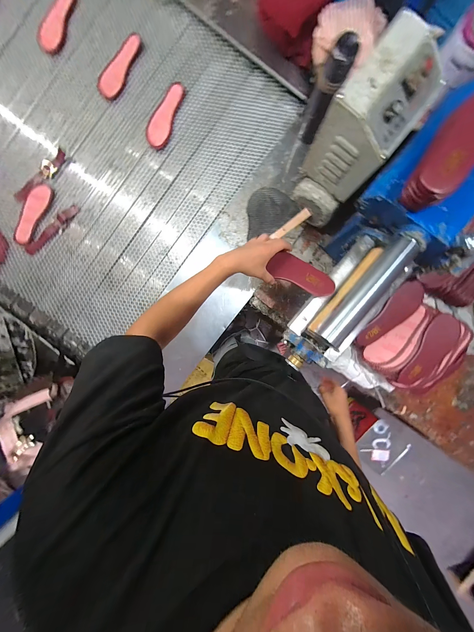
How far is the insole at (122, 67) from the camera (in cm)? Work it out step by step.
Opposite edges: (138, 34), (103, 97)
Physical size ≈ 24.2 cm
Size in the image = √((138 - 103)² + (97 - 34)²) = 72 px
Focal length ≈ 220 px
Depth = focal length · physical size / size in the image = 220 · 24.2 / 72 = 73.9 cm
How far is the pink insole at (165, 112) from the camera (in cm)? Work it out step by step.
Opposite edges: (176, 82), (153, 148)
Physical size ≈ 24.3 cm
Size in the image = √((176 - 153)² + (148 - 82)²) = 70 px
Depth = focal length · physical size / size in the image = 220 · 24.3 / 70 = 76.4 cm
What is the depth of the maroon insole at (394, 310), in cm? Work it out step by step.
Opposite edges: (419, 282), (360, 349)
Physical size ≈ 26.0 cm
Size in the image = √((419 - 360)² + (349 - 282)²) = 89 px
Depth = focal length · physical size / size in the image = 220 · 26.0 / 89 = 64.3 cm
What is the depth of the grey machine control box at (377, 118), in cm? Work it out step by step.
Opposite edges: (438, 29), (299, 205)
Physical size ≈ 52.5 cm
Size in the image = √((438 - 299)² + (205 - 29)²) = 224 px
Depth = focal length · physical size / size in the image = 220 · 52.5 / 224 = 51.6 cm
